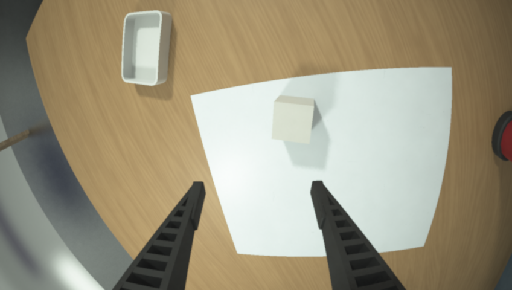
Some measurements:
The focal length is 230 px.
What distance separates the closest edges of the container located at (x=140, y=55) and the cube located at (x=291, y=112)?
19.2 cm
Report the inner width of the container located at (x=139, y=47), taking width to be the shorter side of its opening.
7.9 cm
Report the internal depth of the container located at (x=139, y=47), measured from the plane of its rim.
2.4 cm
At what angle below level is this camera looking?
63°
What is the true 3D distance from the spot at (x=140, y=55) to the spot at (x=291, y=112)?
28.3 cm
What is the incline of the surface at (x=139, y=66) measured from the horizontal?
0°
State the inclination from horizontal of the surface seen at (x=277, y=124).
0°
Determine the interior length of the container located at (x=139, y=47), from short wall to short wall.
11.6 cm
